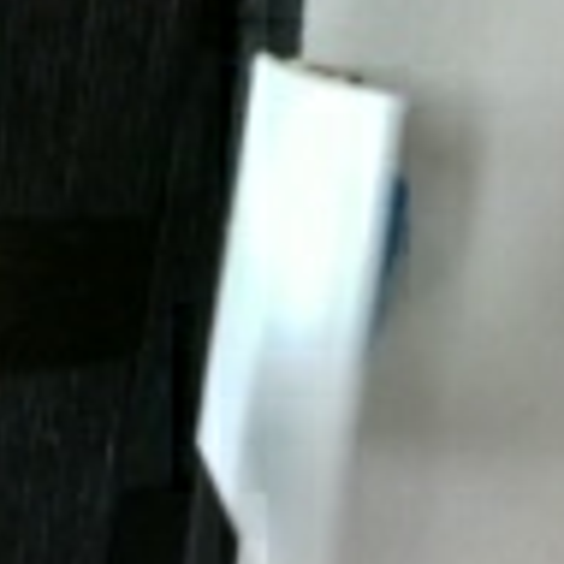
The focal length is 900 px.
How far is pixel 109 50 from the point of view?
0.151 m

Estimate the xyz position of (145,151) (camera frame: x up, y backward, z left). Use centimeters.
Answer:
(2.3, -16.0, 2.4)

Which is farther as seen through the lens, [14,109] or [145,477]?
[145,477]

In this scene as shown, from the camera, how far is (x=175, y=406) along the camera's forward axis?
0.605ft

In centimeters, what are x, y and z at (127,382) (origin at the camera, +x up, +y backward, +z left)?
(-2.0, -17.7, 3.0)

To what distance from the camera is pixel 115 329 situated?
0.171 metres

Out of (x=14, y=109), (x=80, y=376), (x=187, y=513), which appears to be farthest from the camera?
(x=187, y=513)

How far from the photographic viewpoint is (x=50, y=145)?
15.3 cm

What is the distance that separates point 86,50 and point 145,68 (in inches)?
0.40

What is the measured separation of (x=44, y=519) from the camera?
0.182 metres

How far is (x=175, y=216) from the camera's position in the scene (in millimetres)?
167

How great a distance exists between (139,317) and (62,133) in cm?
3.8

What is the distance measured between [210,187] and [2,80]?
40 millimetres

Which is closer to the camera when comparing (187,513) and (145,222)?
(145,222)

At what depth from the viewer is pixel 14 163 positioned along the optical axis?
0.151 metres

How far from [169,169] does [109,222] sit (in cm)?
1.4

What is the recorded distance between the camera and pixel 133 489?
0.621 feet

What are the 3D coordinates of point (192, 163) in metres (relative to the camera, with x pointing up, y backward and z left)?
(0.021, -0.164, 0.016)

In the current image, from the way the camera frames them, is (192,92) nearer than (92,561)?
Yes

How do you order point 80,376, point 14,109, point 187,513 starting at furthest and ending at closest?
point 187,513
point 80,376
point 14,109

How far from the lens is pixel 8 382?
166 millimetres

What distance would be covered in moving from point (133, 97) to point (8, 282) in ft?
0.126
